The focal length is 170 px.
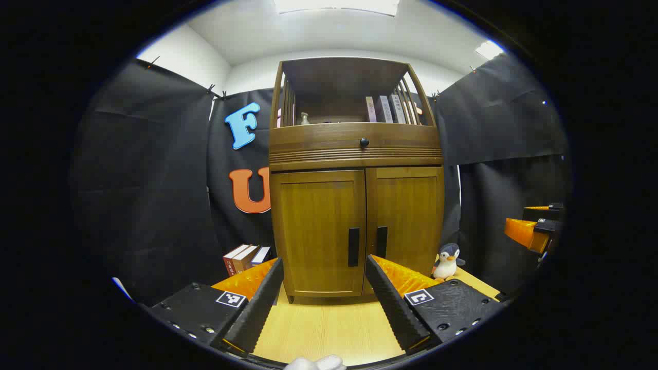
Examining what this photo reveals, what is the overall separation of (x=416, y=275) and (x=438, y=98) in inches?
57.78

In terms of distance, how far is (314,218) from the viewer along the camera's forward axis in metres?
0.448

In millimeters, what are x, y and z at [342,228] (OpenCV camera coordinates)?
(45, 133, 447)

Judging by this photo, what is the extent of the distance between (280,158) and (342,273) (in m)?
0.444

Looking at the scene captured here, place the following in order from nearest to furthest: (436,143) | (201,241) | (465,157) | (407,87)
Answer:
(436,143) < (407,87) < (201,241) < (465,157)

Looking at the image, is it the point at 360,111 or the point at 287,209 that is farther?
the point at 360,111

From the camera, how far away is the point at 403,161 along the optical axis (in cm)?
43.0

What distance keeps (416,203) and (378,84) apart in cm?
64.9

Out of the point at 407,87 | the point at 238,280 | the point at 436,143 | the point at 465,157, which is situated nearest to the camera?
the point at 238,280

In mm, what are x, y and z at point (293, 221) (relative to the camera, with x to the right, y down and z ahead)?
(-92, 109, 449)

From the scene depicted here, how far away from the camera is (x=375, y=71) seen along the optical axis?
530 millimetres

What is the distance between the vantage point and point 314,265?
462 mm

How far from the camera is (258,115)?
873 millimetres

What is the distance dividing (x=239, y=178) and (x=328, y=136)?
671 mm

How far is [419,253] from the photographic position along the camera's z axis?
0.455m

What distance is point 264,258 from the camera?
48.5cm

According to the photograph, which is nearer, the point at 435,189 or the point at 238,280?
the point at 238,280

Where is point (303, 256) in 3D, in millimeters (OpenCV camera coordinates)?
(-70, 239, 458)

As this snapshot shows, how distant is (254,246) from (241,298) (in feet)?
1.944

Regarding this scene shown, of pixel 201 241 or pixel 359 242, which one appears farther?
pixel 201 241

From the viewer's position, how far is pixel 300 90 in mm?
687

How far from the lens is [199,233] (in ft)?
2.191

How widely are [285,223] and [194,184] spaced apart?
0.655 meters
